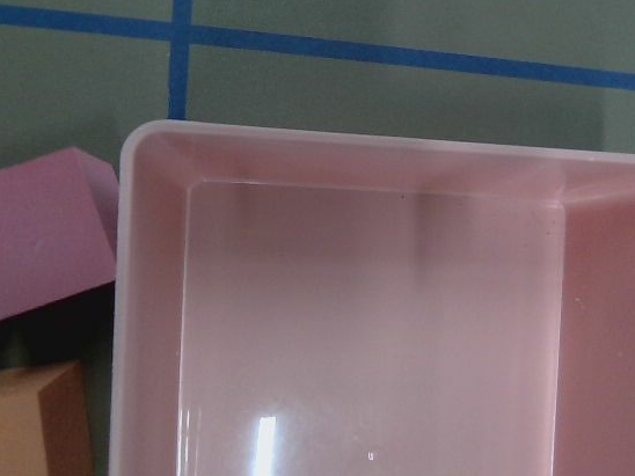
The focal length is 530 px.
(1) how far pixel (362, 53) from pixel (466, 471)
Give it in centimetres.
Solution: I get 25.3 cm.
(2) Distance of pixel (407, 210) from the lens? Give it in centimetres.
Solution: It's roughly 30.7 cm from the lens.
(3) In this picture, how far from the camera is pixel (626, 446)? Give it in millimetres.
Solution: Looks like 269 mm.
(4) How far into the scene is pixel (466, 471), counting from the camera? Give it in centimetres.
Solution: 31.4 cm from the camera.
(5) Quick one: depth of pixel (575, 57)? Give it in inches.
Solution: 12.6 in.
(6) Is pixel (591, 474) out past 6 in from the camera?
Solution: Yes
